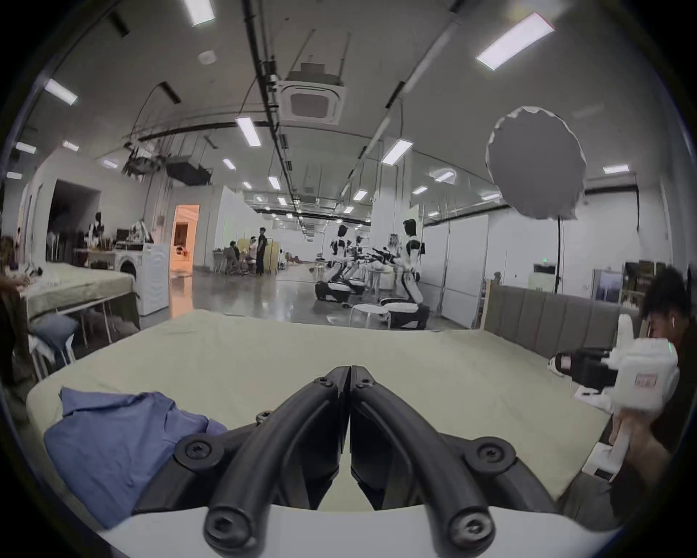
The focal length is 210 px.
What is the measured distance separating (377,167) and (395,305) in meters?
5.673

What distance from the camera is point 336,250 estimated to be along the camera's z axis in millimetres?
4082

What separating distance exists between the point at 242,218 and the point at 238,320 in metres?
7.930

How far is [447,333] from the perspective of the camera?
121.9cm

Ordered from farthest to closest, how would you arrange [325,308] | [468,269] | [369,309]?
[325,308]
[468,269]
[369,309]

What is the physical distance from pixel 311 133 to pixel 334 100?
4.345 m

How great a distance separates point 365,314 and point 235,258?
5856 millimetres

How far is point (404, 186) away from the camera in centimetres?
630.4

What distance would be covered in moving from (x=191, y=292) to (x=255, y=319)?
339.8 cm

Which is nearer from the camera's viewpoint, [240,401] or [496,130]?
[240,401]

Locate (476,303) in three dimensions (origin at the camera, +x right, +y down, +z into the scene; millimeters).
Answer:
(1909, 344, 2691)

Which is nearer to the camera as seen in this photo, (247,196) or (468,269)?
(468,269)

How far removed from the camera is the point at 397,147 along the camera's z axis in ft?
12.459

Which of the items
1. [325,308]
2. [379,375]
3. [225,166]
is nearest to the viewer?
[379,375]

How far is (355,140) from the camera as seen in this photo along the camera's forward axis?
613.0cm

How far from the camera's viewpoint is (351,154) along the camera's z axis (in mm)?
6928

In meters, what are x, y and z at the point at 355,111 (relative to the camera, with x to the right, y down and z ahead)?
(0.182, -4.851, 4.652)

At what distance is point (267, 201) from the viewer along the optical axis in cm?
784.6

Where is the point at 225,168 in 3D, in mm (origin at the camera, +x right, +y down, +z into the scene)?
(-5127, -4664, 6765)

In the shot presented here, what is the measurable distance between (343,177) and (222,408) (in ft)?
30.701

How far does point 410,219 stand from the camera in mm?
2866

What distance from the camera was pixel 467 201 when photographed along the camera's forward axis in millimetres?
8331

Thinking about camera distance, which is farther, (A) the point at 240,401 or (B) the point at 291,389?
(B) the point at 291,389
